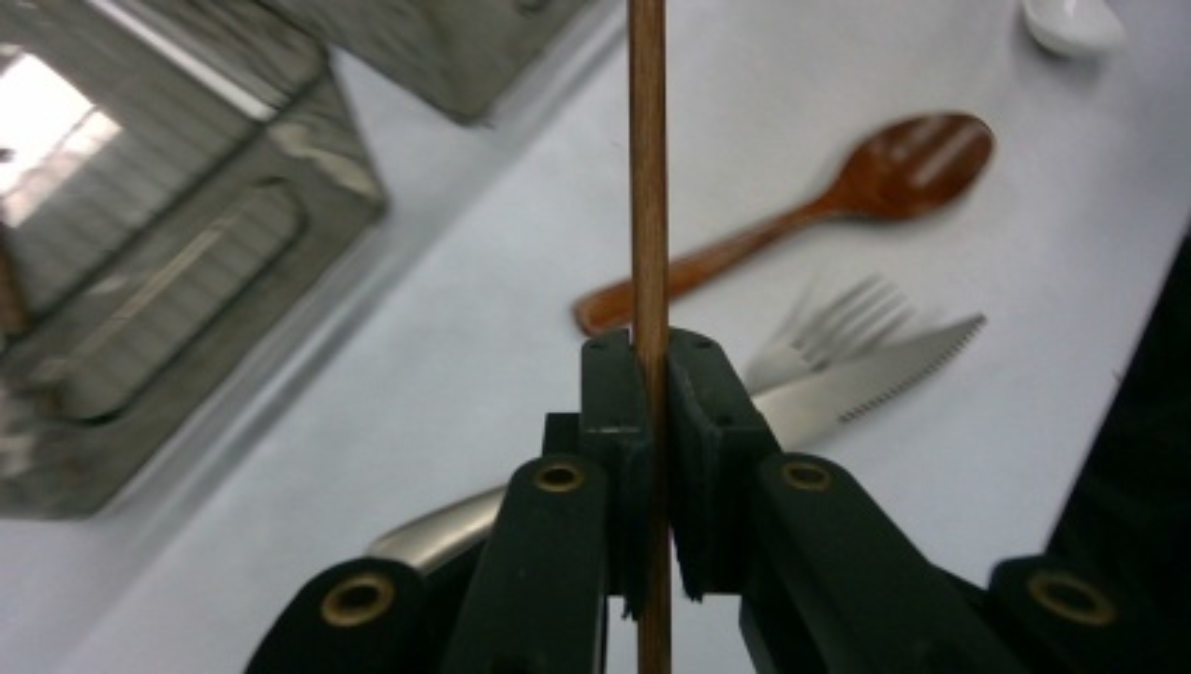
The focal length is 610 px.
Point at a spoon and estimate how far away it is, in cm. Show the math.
Location: (1077, 29)
Endpoints: (1029, 29), (1122, 29)
Apparent size = 1122 - 1029 = 93 px
Actual size: about 3.9 cm
Distance = focal length * actual size / apparent size = 610 * 3.9 / 93 = 25.6 cm
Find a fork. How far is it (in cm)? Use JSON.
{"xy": [855, 324], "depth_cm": 23.1}
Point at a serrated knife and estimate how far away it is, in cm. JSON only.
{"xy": [816, 402], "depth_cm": 20.6}
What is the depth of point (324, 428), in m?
0.206
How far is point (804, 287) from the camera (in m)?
0.235
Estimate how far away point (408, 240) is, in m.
0.230
